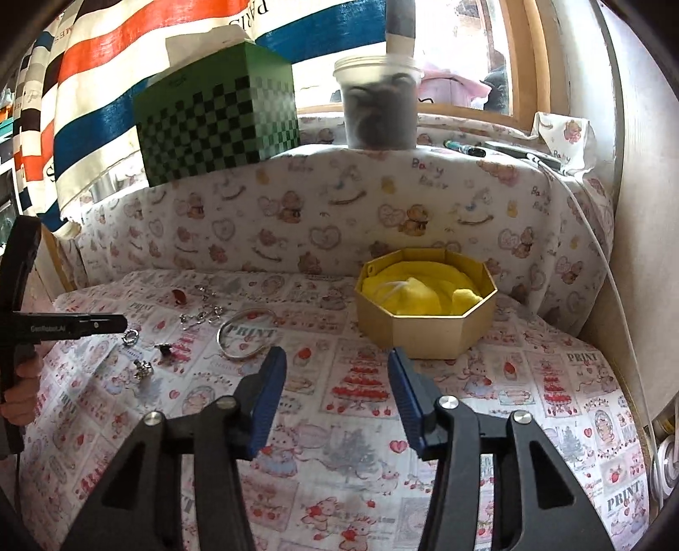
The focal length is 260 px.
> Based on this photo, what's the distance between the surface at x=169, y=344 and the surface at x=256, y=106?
Estimated: 9.7in.
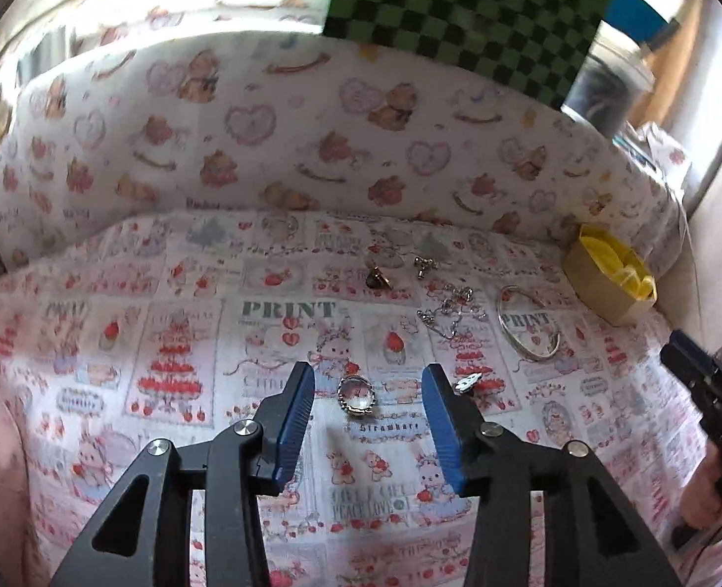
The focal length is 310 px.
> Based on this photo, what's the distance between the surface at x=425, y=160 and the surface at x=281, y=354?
Estimated: 6.7in.
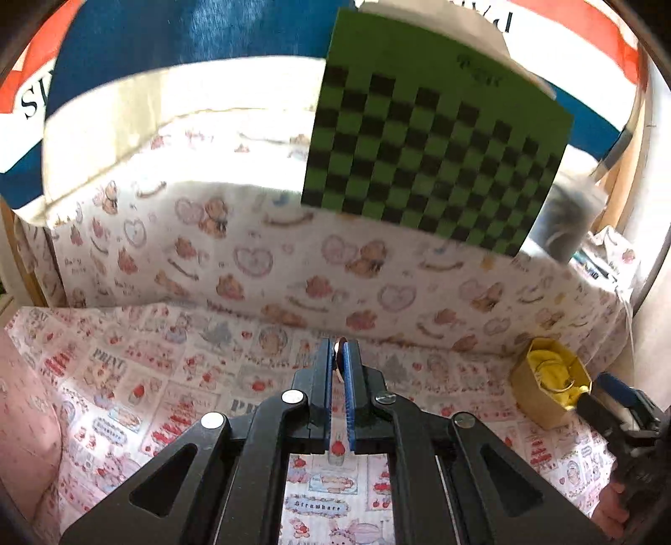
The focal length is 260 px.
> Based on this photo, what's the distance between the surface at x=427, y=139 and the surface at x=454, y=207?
Estimated: 1.9in.
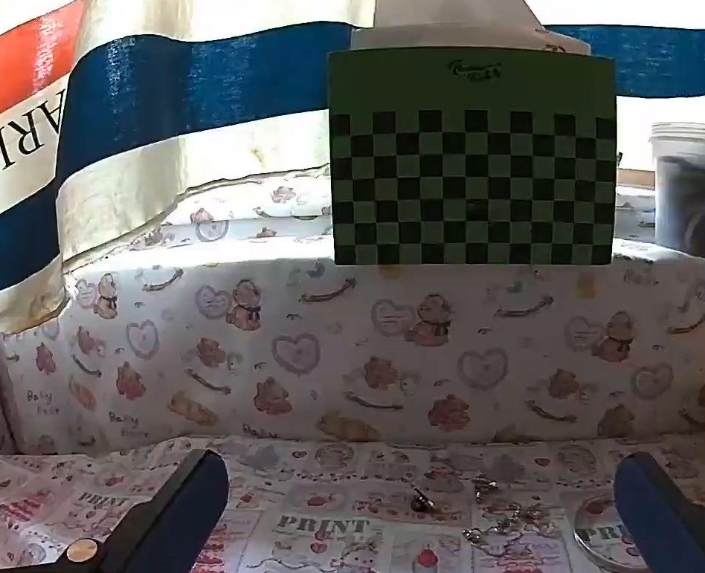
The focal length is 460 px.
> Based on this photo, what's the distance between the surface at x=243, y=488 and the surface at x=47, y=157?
Estimated: 11.6in.
